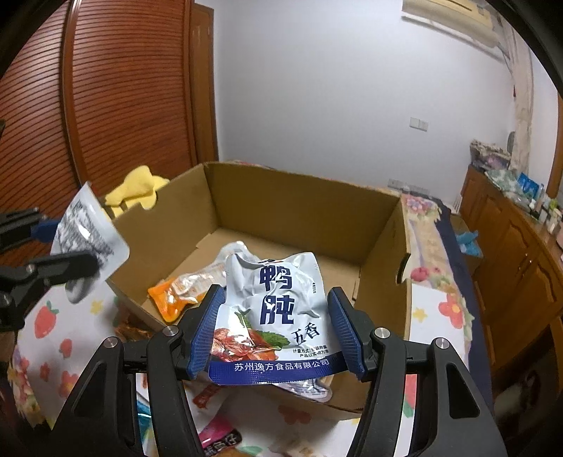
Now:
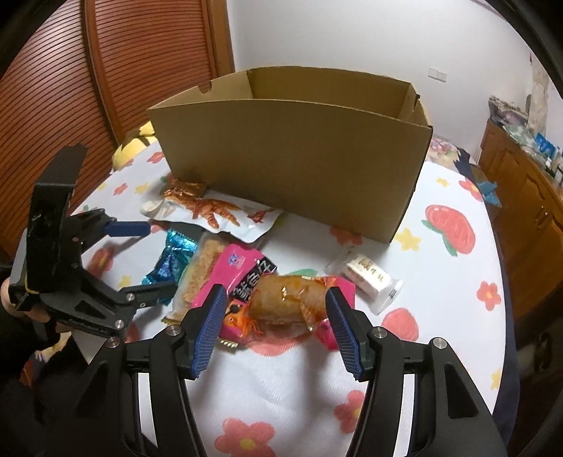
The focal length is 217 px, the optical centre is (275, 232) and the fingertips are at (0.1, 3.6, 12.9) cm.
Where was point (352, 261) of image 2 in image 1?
[293, 449]
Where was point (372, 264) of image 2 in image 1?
[312, 452]
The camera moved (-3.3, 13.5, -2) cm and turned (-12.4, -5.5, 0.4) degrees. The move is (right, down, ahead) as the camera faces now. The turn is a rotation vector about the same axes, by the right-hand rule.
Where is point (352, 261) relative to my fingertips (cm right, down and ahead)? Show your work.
Same point in image 1: (293, 449)
Lens distortion: too large to triangulate
Depth ~ 16.9 cm
Right of the camera ~ 6.3 cm
Down from the camera ~ 2.3 cm
From the fingertips = (right, down, depth) - fingertips = (6.3, 2.3, 16.9) - (0.1, 3.6, 12.9) = (6.2, -1.3, 4.0) cm
Is that point where the fingertips would close? no
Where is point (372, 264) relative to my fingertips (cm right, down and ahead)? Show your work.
Same point in image 1: (312, 452)
Lens distortion: too large to triangulate
Depth ~ 16.4 cm
Right of the camera ~ 7.9 cm
Down from the camera ~ 2.6 cm
From the fingertips = (right, down, depth) - fingertips = (7.9, 2.6, 16.4) - (0.1, 3.6, 12.9) = (7.8, -1.0, 3.5) cm
Is that point where the fingertips would close? no
